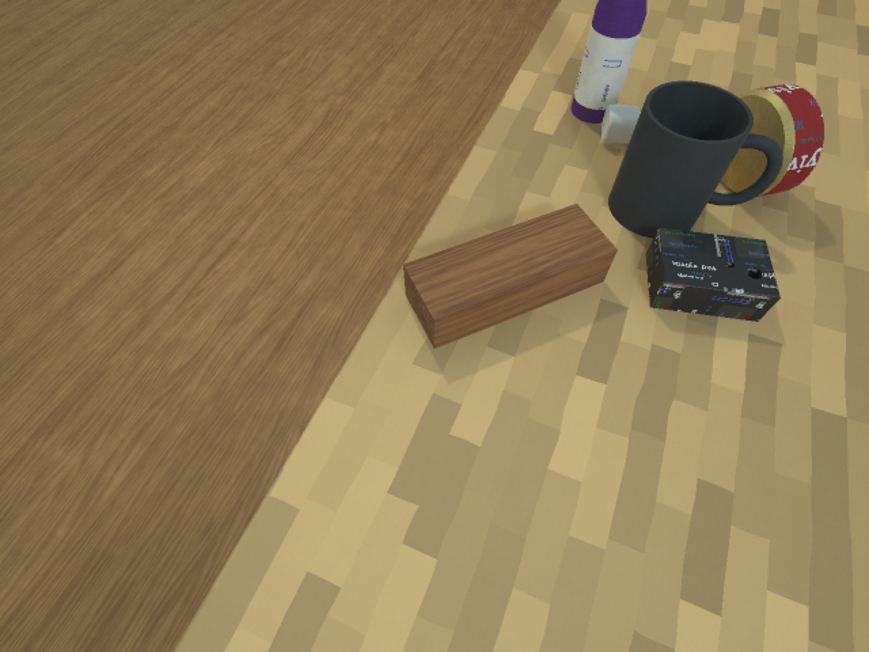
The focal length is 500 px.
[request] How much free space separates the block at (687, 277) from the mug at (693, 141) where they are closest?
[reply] Around 17 millimeters.
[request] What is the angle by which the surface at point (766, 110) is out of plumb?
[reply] Around 1 deg.
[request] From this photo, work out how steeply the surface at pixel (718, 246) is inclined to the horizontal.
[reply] Around 0 deg.
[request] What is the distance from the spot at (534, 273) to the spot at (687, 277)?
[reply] Around 110 millimeters.
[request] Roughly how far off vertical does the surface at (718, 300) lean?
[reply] Around 0 deg.
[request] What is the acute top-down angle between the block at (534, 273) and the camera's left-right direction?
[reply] Around 25 deg.
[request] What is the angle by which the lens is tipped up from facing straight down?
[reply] Around 33 deg.
